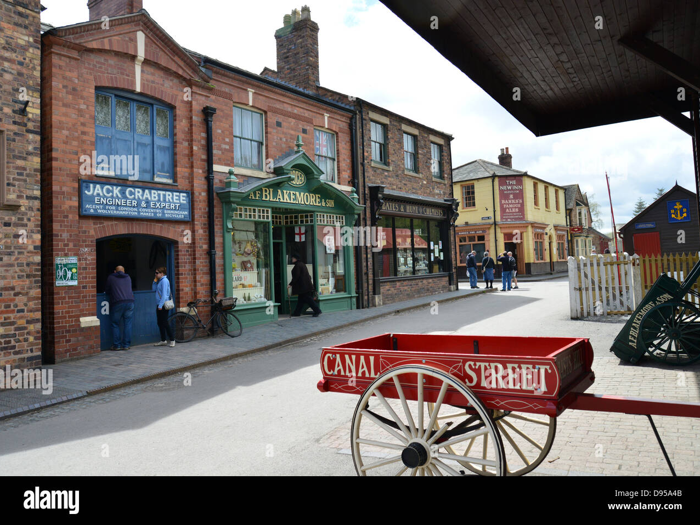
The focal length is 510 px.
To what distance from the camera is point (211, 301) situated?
12.3m

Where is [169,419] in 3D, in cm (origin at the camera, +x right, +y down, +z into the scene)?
(-212, 184, 596)

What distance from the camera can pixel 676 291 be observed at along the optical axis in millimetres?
7233

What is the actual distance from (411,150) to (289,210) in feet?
25.1

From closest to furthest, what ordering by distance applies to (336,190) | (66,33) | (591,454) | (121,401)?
(591,454), (121,401), (66,33), (336,190)

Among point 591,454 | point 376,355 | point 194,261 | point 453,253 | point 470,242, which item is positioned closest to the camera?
point 376,355

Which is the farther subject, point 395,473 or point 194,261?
point 194,261

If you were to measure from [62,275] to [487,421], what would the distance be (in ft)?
30.0

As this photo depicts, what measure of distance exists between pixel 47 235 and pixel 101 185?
142 centimetres

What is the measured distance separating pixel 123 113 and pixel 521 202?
2914 centimetres

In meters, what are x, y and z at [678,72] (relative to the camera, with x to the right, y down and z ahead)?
(3.28, -1.90, 5.04)

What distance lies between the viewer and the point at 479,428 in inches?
127

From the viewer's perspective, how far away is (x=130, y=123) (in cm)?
1121

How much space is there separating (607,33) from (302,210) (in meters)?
11.3

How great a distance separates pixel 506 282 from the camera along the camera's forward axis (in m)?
23.5

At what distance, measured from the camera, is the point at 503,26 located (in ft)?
16.1

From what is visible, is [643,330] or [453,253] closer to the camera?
[643,330]

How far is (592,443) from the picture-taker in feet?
14.6

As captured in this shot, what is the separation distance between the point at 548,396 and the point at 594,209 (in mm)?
74279

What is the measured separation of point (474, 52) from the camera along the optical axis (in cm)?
543

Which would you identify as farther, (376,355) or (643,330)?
(643,330)

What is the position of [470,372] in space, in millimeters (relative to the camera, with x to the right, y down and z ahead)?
(763, 695, 3207)

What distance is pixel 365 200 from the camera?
18.1 meters
